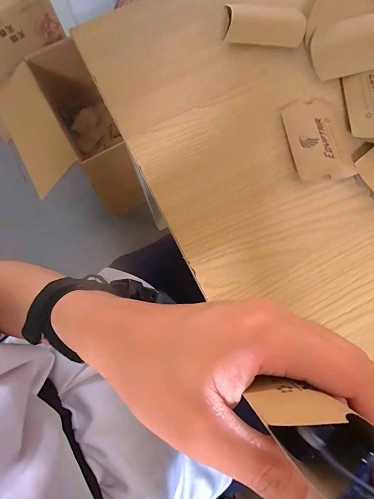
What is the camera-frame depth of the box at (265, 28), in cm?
31.3
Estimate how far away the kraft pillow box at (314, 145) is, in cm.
28.7
